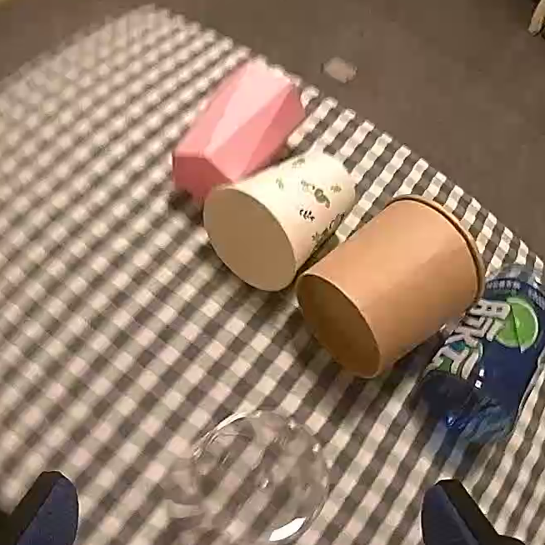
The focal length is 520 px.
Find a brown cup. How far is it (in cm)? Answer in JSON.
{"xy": [407, 274], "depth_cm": 26.8}
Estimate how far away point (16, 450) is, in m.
0.269
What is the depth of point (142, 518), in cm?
27.0
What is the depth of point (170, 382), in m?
0.300
